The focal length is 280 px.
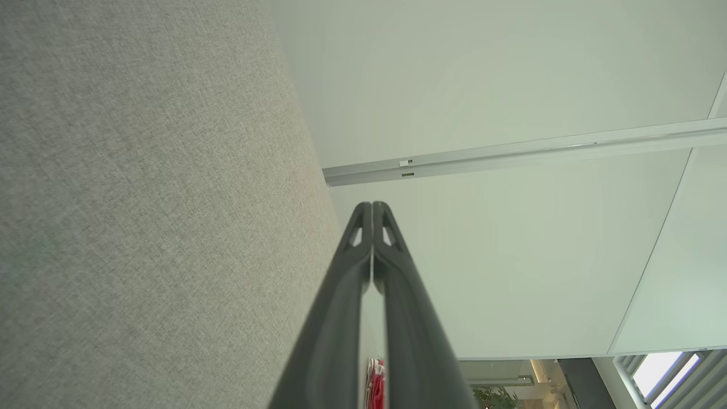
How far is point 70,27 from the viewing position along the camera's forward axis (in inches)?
4.79

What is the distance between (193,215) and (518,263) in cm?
99.4

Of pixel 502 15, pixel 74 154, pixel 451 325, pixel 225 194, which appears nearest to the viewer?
pixel 74 154

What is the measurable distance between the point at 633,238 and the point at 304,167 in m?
1.03

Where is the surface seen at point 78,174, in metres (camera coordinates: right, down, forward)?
(-0.133, -0.010, 0.122)

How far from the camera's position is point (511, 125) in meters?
0.69

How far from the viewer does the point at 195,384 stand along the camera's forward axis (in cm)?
17.1

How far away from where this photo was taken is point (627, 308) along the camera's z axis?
0.96m

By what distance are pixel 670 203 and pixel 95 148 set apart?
1.18 metres

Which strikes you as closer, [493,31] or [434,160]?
[493,31]

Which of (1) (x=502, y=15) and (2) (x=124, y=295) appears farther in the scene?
(1) (x=502, y=15)

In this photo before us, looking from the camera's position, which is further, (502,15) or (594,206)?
(594,206)

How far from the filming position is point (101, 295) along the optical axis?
12.7cm

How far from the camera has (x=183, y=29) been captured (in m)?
0.19

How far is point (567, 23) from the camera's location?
560mm

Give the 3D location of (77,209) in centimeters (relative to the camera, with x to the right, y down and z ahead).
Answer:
(-13.2, 0.7, 12.1)

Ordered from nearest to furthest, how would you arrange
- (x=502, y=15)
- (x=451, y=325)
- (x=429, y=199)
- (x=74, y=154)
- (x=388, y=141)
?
1. (x=74, y=154)
2. (x=502, y=15)
3. (x=388, y=141)
4. (x=429, y=199)
5. (x=451, y=325)

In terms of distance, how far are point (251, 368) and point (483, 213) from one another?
0.77 meters

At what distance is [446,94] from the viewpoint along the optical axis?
2.187 feet

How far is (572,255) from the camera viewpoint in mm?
875

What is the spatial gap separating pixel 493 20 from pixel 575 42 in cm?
18.5

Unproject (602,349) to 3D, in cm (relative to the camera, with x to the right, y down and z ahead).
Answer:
(99.4, 64.2, 109.1)

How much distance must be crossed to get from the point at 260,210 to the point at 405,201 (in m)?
0.63
